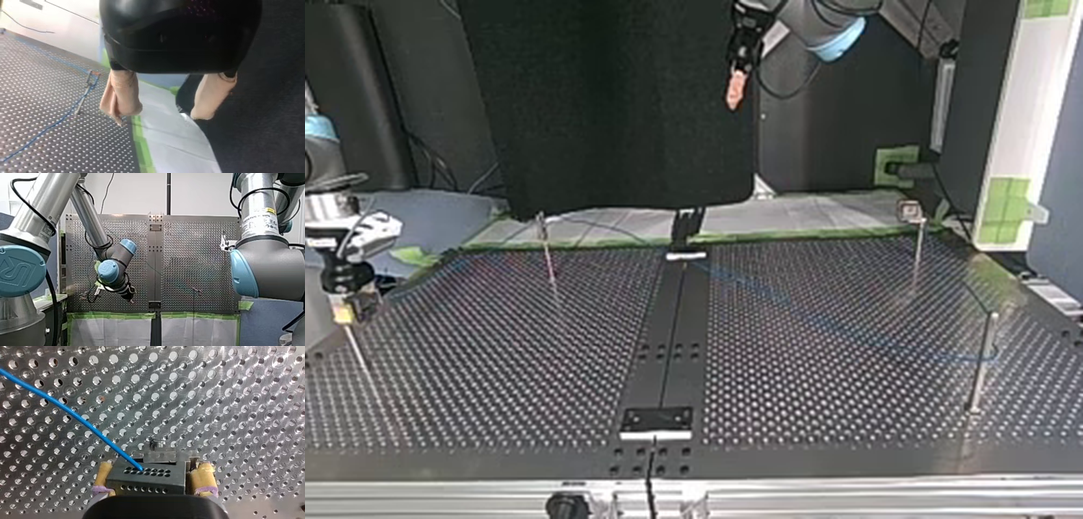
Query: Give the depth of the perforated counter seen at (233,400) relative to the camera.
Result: About 24.1 centimeters.
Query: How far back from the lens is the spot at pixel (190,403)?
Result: Around 24.0 centimeters.
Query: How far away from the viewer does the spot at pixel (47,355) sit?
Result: That's 21.2 centimeters.
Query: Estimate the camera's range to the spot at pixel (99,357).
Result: Close to 21.4 centimeters.
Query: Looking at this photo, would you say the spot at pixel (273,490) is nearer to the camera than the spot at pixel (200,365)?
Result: nope
